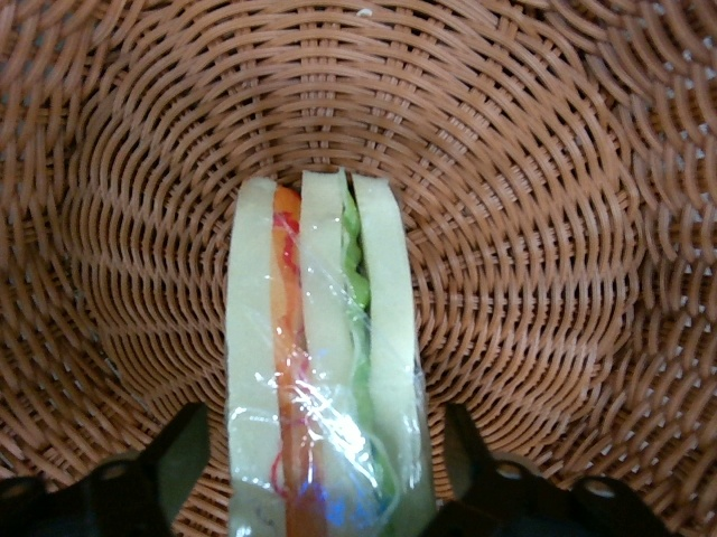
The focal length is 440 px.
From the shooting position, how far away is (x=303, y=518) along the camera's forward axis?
0.329ft

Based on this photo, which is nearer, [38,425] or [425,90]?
[425,90]

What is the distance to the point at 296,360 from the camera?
106 mm

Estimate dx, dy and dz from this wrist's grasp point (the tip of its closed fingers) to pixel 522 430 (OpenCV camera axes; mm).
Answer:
(77, 10, 10)

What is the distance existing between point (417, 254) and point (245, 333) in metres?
0.071

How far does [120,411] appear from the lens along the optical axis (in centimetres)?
19.1

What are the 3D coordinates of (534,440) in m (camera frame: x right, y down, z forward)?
(0.070, 0.067, 0.175)

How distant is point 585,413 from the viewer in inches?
6.66

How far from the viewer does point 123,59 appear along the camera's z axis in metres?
0.143

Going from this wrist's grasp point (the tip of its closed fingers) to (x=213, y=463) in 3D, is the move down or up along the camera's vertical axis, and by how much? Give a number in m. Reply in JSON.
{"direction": "down", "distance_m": 0.034}

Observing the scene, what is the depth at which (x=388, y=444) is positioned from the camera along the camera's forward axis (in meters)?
0.104

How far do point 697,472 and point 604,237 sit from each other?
79 mm

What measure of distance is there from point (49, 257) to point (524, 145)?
7.14 inches

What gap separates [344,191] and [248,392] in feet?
0.202

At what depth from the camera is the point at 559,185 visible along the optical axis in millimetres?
141

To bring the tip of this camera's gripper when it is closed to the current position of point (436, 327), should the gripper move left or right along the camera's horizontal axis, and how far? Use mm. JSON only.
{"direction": "right", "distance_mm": 40}

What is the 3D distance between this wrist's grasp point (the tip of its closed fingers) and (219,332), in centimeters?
5.6

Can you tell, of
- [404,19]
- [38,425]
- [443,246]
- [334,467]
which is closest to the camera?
[334,467]

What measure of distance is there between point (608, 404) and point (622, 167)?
3.42 inches

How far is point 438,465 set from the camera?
0.615 feet

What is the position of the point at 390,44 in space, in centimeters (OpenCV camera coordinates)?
(0.9, -7.2, 13.5)

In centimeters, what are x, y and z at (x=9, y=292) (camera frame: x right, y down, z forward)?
(-13.3, 0.7, 16.3)

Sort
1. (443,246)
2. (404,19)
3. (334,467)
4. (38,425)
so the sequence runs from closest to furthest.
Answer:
(334,467) < (404,19) < (443,246) < (38,425)

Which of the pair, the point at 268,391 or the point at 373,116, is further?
the point at 373,116

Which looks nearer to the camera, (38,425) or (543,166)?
(543,166)

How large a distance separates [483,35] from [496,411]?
0.441ft

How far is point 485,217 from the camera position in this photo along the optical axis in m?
0.148
